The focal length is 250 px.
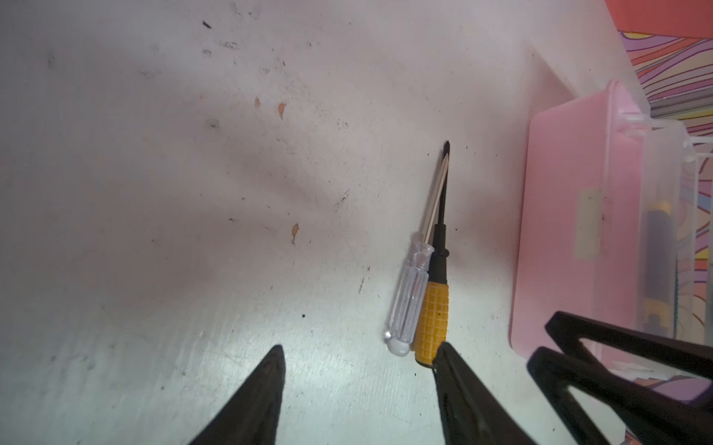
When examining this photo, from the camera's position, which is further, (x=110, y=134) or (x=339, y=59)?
(x=339, y=59)

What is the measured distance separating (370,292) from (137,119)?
14.8cm

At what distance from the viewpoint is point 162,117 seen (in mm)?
110

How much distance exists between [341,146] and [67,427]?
0.547ft

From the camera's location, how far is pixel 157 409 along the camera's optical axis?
0.11 meters

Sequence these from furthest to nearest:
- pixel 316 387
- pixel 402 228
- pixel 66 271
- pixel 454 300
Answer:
pixel 454 300 > pixel 402 228 > pixel 316 387 > pixel 66 271

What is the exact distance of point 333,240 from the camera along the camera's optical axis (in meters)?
0.15

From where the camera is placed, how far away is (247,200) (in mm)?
128

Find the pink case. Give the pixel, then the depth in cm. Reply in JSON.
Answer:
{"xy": [559, 230], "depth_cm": 23.5}

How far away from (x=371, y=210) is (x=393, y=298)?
6.3 cm

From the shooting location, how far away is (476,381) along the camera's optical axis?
0.07 meters

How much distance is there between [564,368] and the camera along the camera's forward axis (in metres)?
0.11

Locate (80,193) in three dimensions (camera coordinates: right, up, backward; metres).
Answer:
(-0.108, 0.009, -0.097)

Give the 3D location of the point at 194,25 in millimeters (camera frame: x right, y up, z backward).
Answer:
(-76, 84, -115)

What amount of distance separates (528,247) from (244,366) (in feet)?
0.89

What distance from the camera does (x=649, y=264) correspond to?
0.824 ft

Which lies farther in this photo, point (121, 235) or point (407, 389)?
point (407, 389)

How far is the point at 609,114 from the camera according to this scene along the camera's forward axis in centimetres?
21.6
